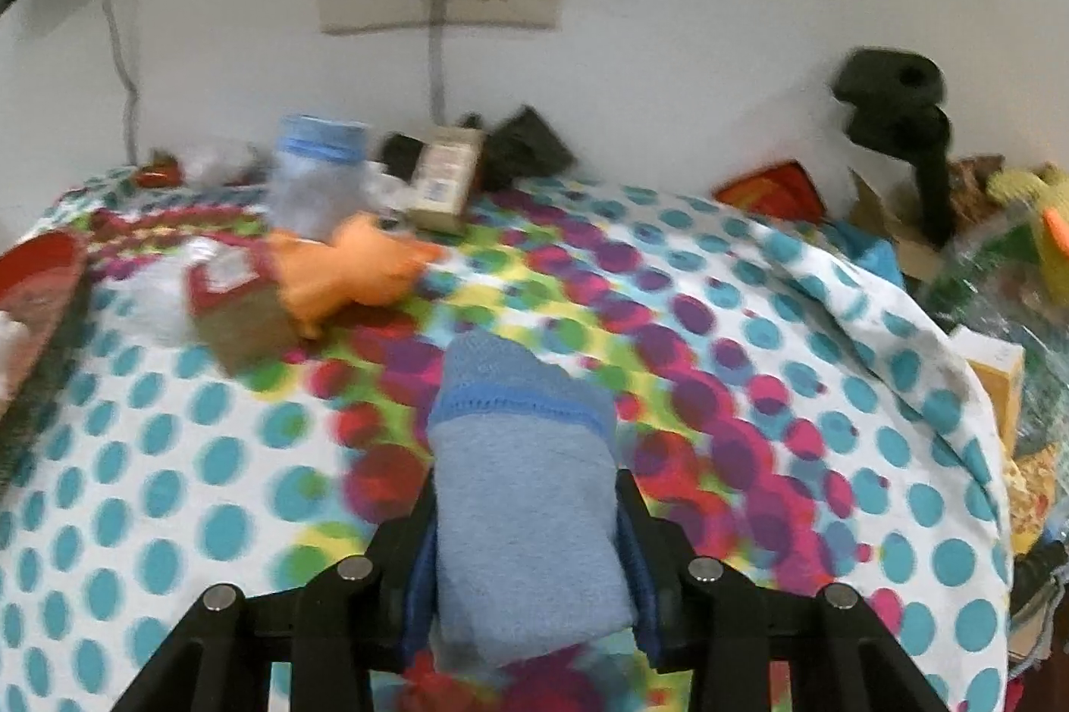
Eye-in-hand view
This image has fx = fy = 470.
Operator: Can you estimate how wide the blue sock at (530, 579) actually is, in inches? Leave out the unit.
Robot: 1.5
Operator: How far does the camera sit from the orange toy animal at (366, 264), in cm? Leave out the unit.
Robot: 19.7
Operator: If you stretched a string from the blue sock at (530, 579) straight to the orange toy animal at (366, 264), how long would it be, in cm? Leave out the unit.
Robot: 16.1
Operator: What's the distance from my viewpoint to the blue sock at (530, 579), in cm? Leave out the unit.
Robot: 7.8
